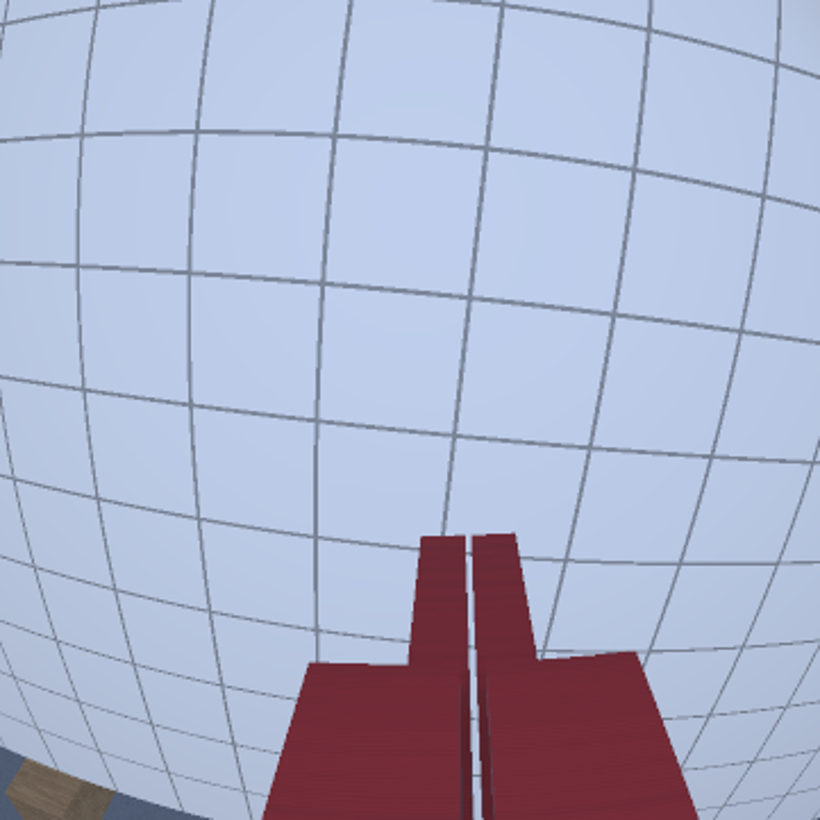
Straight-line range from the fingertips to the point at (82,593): 22.0 cm.
